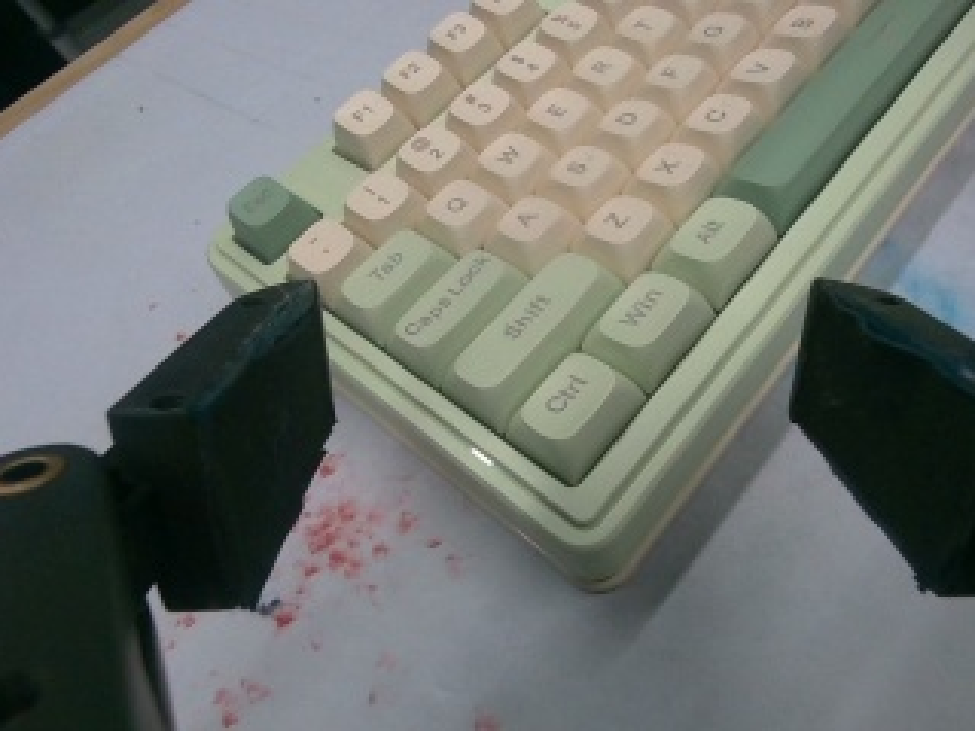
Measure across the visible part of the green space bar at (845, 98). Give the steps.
Real size ~ 1.6 cm
Edge pixels: (818, 76), (872, 120)
Size in the image = sqrt((872 - 818)**2 + (120 - 76)**2) = 70 px
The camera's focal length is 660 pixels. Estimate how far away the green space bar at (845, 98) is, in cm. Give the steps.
Depth = focal length * real size / size in the image = 660 * 1.6 / 70 = 15.1 cm
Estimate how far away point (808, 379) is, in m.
0.099
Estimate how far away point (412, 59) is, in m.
0.187
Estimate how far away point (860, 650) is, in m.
0.113
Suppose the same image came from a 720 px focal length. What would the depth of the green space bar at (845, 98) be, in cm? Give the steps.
Depth = focal length * real size / size in the image = 720 * 1.6 / 70 = 16.5 cm
